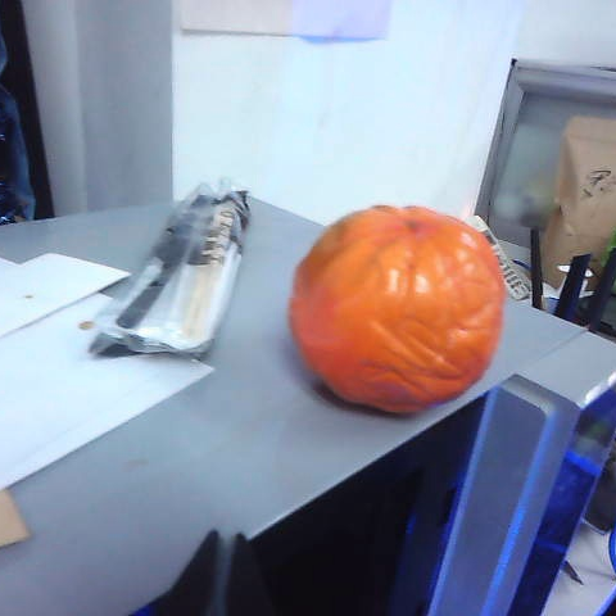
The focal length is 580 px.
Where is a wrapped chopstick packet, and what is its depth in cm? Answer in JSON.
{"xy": [181, 262], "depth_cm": 30.6}
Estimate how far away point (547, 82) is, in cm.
102.3
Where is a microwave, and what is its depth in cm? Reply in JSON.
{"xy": [285, 436], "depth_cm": 19.9}
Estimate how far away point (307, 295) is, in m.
0.20
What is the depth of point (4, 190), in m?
0.50
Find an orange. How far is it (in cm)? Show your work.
Location: (397, 309)
Endpoints: (293, 286), (500, 329)
Apparent size = sqrt((500 - 293)^2 + (329 - 286)^2) = 211 px
Physical size ≈ 7.2 cm
Distance = focal length * physical size / apparent size = 580 * 7.2 / 211 = 19.8 cm
